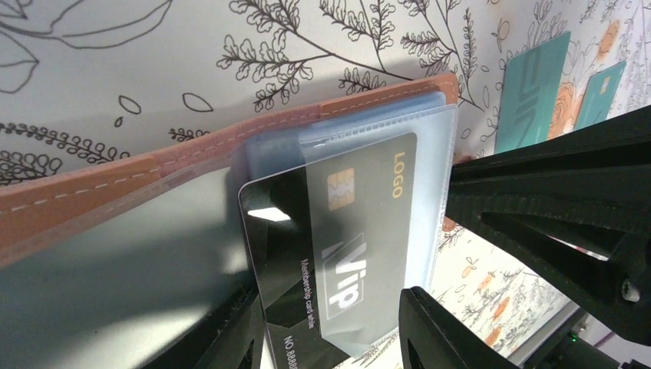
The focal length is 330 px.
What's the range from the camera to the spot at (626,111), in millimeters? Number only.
266

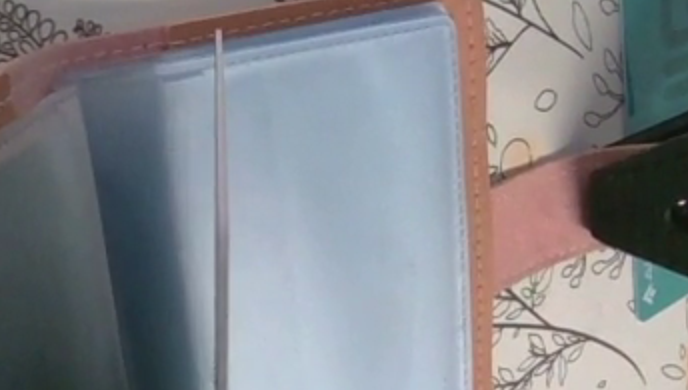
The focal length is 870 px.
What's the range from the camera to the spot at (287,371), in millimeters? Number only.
131

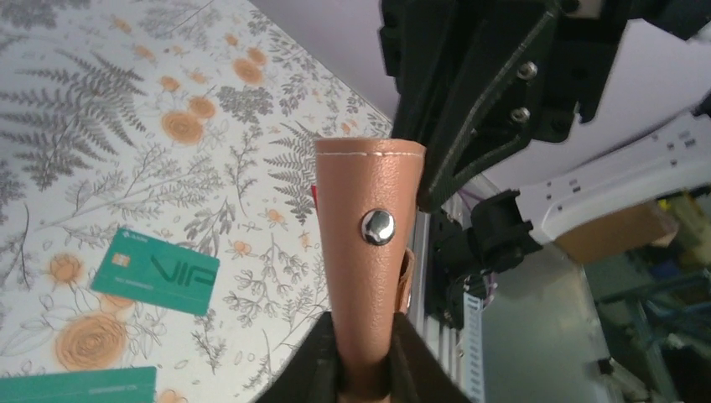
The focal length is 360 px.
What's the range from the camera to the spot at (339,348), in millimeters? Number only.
79

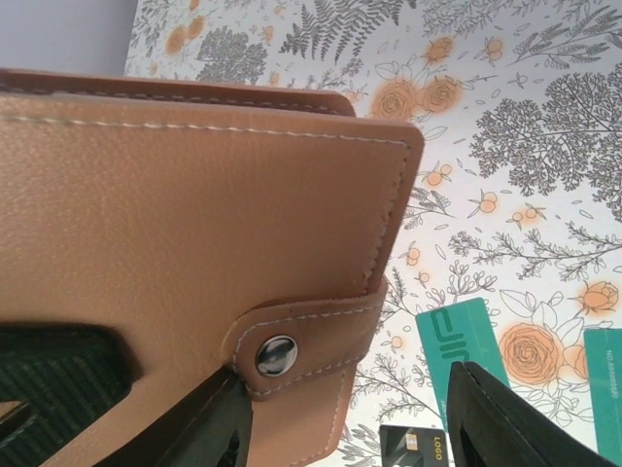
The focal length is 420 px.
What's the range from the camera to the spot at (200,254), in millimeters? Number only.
73

